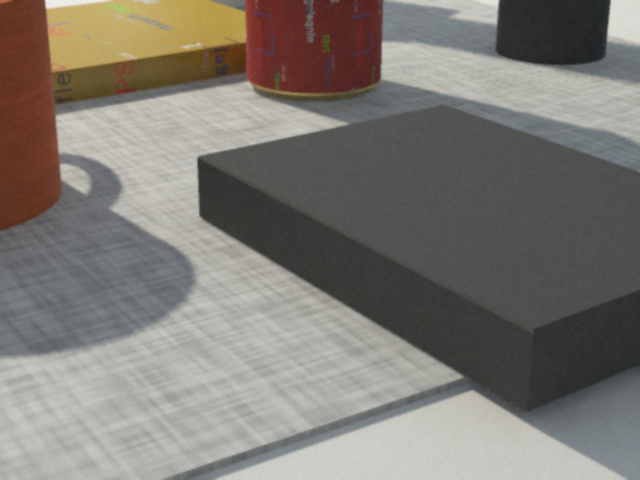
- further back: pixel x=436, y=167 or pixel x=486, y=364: pixel x=436, y=167
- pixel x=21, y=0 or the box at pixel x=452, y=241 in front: the box at pixel x=452, y=241
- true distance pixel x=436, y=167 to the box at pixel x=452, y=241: 0.064 m
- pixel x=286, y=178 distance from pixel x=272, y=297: 0.047 m
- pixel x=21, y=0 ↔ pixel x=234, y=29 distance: 0.244 m
